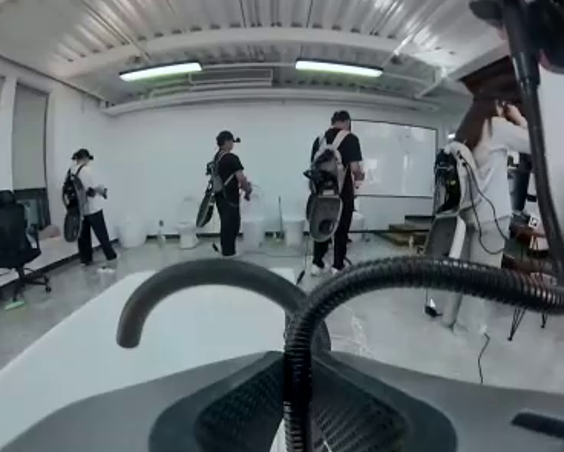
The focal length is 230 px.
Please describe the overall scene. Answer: Several people wearing backpack-like equipment are standing in a bright room with white walls and a pale floor. Lit fixtures hang from the ceiling, and pale bins stand along the far wall. Dark curved tubes and a grey structure occupy the foreground.
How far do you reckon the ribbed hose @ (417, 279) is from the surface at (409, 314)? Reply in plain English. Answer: Just about 176 cm.
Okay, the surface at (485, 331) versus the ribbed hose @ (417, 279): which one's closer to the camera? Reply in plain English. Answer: Should be the ribbed hose @ (417, 279).
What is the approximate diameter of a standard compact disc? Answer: A standard compact disc is approximately 12 centimetres in diameter.
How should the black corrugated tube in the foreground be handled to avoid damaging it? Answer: Gently, without kinking or pulling it.
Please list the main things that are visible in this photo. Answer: The photo shows several people wearing backpack-like equipment, an office chair, a whiteboard, ceiling lights, pale bins and dark curved tubes.
